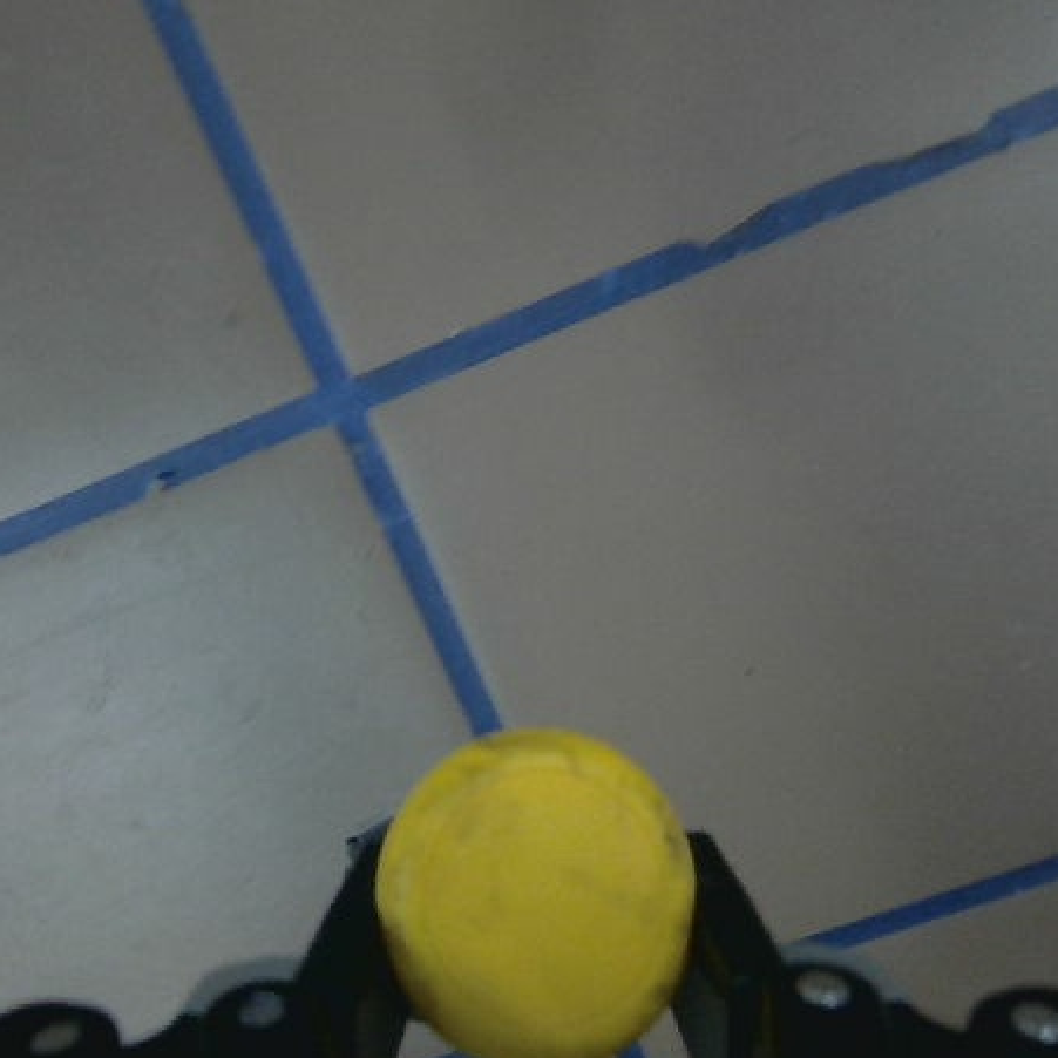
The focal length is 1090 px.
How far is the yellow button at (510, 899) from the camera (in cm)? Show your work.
Physical size ≈ 3.8 cm
Endpoints: (376, 899), (693, 899)
Apparent size = 693 − 376 = 317 px
Distance = focal length × physical size / apparent size = 1090 × 3.8 / 317 = 13.1 cm
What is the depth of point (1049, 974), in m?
0.381
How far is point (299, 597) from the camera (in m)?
0.333
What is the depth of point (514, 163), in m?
0.290
